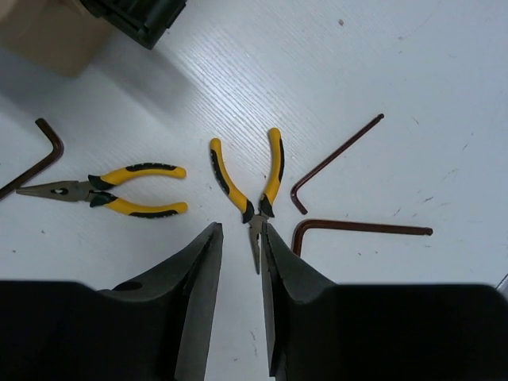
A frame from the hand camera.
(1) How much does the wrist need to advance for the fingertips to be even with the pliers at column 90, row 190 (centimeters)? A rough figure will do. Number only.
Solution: 12
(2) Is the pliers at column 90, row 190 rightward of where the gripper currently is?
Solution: No.
